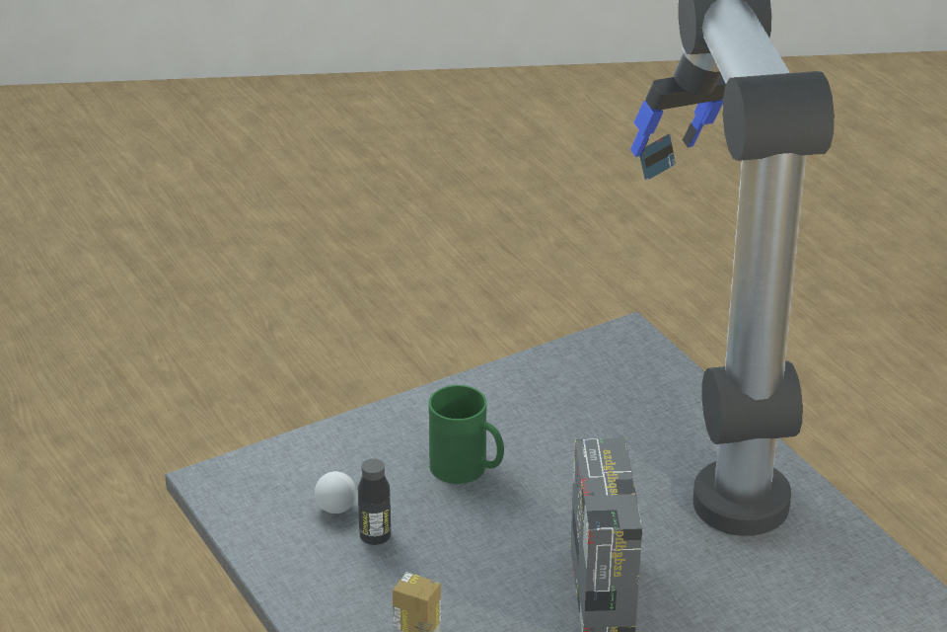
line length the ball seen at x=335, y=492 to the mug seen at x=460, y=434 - 0.2 m
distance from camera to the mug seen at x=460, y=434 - 2.8 m
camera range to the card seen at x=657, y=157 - 3.1 m
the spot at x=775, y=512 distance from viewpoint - 2.7 m
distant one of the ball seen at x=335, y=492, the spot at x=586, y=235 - the spot at x=586, y=235
